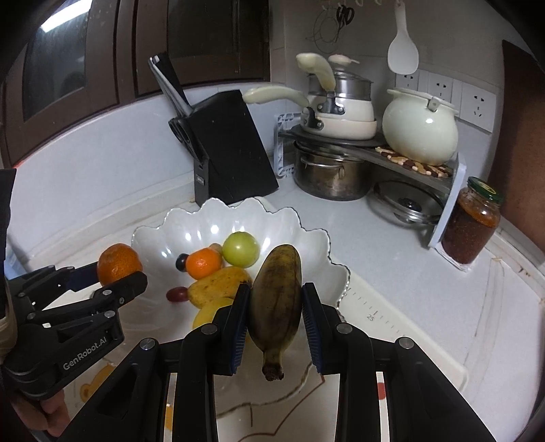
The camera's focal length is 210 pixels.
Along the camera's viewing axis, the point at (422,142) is 27 centimeters out.
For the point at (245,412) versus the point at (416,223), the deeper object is the point at (416,223).
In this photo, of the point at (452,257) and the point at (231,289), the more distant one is the point at (452,257).
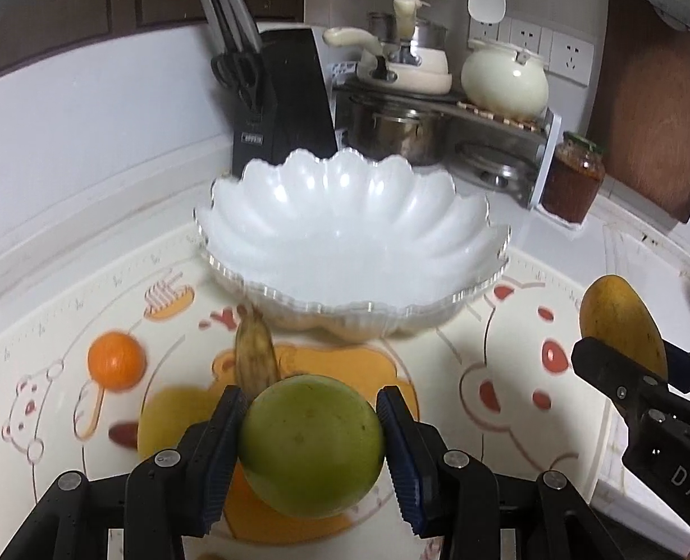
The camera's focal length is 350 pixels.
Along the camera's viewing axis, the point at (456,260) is 34 centimeters out.
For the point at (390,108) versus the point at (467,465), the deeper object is the point at (390,108).
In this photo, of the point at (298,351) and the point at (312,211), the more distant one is the point at (312,211).
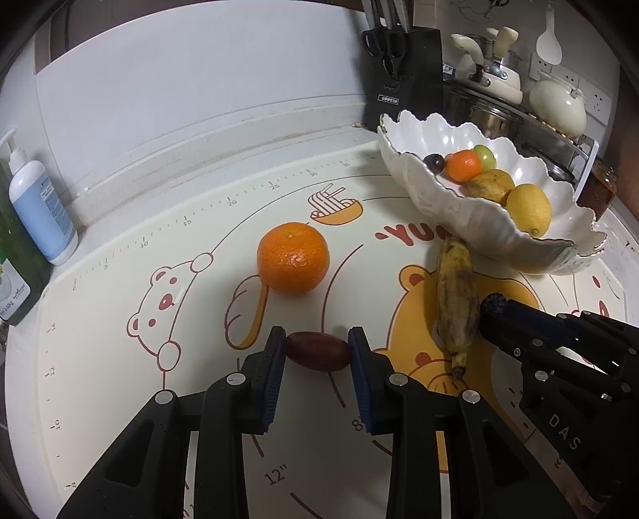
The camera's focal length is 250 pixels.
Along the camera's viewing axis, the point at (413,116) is 26 centimeters out.
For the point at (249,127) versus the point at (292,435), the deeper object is the point at (249,127).
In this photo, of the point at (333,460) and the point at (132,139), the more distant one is the point at (132,139).
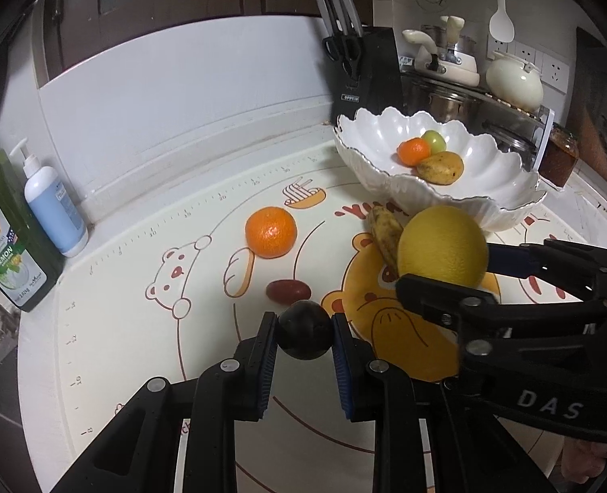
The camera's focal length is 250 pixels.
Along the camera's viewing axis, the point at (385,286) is 19 centimeters out.
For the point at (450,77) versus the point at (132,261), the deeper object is the point at (450,77).
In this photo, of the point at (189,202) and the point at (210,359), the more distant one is the point at (189,202).
